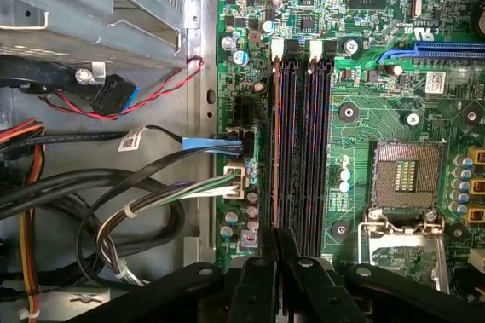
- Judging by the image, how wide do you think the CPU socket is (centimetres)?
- 4.1 cm
